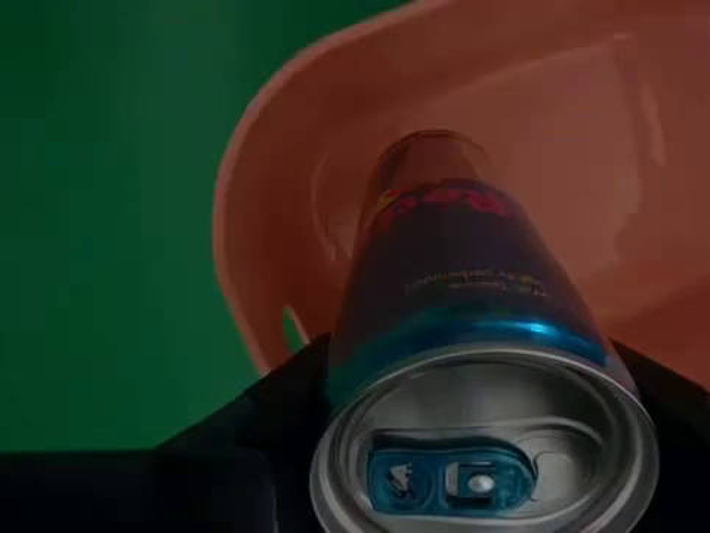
what is distance of the blue can at [468, 320] to the camera
Answer:
Approx. 6.3 centimetres.
Any idea how far pixel [104, 400] is from the blue can at [468, 320]?
Answer:
Approx. 24.0 centimetres.
Where along the depth axis is pixel [259, 51], counting from the camera?
Answer:
Approx. 21.6 centimetres.
Next: depth of pixel [698, 148] minus depth of pixel [367, 464].
Answer:
Approx. 17.4 centimetres.
In terms of depth, which comes first from the camera: pixel [83, 412] or pixel [9, 136]?
Answer:
Pixel [9, 136].
Estimate how far pixel [9, 136] lies from pixel [259, 51] in the physical scene.
Answer:
Approx. 11.1 centimetres.
What distance separates pixel [367, 464] from pixel [698, 148]?
Answer:
Approx. 26.9 centimetres.
How far does pixel [150, 341] sit from pixel [83, 412]?
Answer:
Approx. 4.9 centimetres.
